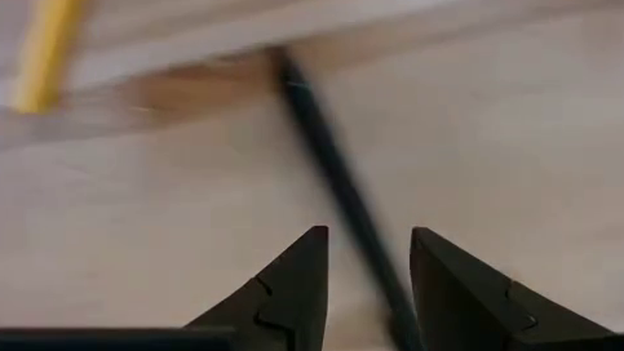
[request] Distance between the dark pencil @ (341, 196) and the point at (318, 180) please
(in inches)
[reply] 0.4 in
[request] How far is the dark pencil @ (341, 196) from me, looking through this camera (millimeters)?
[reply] 135 mm
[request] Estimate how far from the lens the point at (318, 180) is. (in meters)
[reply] 0.132 m
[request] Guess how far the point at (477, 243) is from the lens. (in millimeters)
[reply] 143 mm
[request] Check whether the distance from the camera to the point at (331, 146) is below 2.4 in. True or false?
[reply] false
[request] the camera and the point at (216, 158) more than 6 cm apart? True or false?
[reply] true
